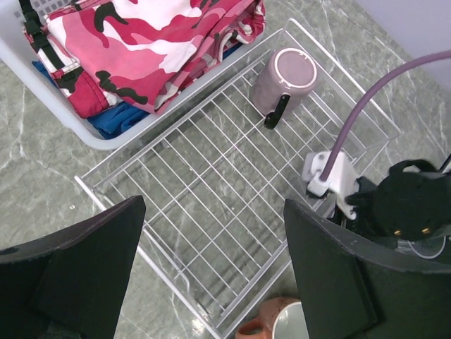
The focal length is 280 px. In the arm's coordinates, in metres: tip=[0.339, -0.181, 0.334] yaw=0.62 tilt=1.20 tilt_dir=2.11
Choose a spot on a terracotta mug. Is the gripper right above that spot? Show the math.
Terracotta mug: pixel (280, 320)
Going straight down, the gripper lands at: (182, 239)
Error right in the picture ≈ 0.128 m
Error up in the picture ≈ -0.105 m
Picture right, in the arm's axes = (cos(yaw), sin(yaw)) = (cos(0.62), sin(0.62)) = (0.814, 0.581)
Picture up, in the arm's axes = (-sin(yaw), cos(yaw)) = (-0.581, 0.814)
Move = error right × picture right + error up × picture up = 0.128 × (0.814, 0.581) + (-0.105) × (-0.581, 0.814) = (0.165, -0.011) m
Goal = tip + move = (0.339, -0.181) + (0.165, -0.011) = (0.504, -0.192) m
Distance to move = √(0.165² + (-0.011)²) = 0.165 m
Lined up (within 0.02 m)? 0.165 ≥ 0.02, so no
